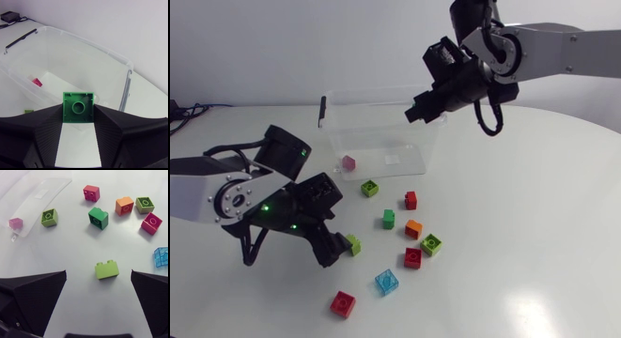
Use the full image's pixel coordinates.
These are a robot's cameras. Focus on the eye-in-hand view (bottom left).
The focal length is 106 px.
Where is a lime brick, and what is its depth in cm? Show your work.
Pixel: (107, 269)
Opposite edges: (95, 272), (117, 266)
Size in pixels = √((117 − 95)² + (272 − 266)²) = 23 px
Physical size ≈ 3.2 cm
Distance = focal length × physical size / size in pixels = 106 × 3.2 / 23 = 14.7 cm
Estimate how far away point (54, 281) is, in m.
0.082
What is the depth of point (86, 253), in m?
0.188
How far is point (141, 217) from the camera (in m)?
0.208
